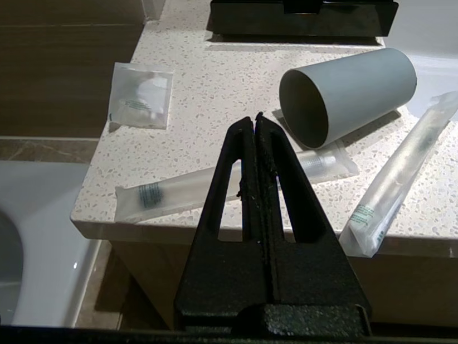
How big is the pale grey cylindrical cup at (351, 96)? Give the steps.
Actual size ≈ 12.6 cm
Endpoints: (283, 113), (416, 82)
Size in pixels = √((416 - 283)² + (113 - 82)²) = 137 px
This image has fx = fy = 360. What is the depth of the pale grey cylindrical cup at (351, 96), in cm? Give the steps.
Depth = focal length · actual size / size in pixels = 360 · 12.6 / 137 = 33.1 cm
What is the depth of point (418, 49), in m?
0.615
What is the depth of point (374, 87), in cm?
31.8
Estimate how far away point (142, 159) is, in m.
0.353
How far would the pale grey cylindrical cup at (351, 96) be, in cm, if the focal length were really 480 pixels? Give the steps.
Depth = focal length · actual size / size in pixels = 480 · 12.6 / 137 = 44.1 cm
